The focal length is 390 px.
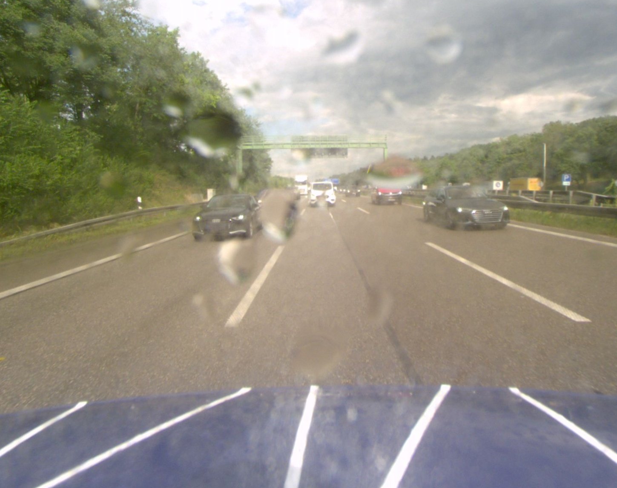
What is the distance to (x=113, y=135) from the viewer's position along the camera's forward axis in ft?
88.8

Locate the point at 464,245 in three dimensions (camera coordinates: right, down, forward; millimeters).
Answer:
(4099, 18, 10255)

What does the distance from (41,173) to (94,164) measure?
6.84 metres

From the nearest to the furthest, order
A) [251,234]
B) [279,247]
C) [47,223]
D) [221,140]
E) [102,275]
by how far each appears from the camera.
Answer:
[102,275]
[279,247]
[251,234]
[47,223]
[221,140]

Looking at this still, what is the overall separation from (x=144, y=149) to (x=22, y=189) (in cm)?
2220

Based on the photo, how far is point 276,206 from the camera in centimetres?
2806

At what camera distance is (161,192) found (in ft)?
98.7

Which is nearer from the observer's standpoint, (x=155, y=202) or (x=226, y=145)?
(x=155, y=202)

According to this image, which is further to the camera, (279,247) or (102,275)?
(279,247)

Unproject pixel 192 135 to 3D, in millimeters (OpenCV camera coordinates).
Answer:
(-12333, -11459, 39900)

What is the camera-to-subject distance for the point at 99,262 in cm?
952

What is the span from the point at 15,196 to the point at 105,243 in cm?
456

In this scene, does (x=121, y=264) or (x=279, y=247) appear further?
(x=279, y=247)

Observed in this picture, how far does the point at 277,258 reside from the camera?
9405mm

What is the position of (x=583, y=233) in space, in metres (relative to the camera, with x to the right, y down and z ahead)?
(7.90, -0.33, 11.09)

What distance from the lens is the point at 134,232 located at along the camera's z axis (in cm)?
1706

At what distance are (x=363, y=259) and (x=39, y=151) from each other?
620 inches

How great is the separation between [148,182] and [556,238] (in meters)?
24.5

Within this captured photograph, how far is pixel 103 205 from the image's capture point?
19658 millimetres

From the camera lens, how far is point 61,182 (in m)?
17.3

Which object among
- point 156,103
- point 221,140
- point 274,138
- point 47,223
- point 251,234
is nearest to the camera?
point 251,234

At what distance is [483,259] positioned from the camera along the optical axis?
331 inches

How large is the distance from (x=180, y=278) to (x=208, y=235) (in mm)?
4103
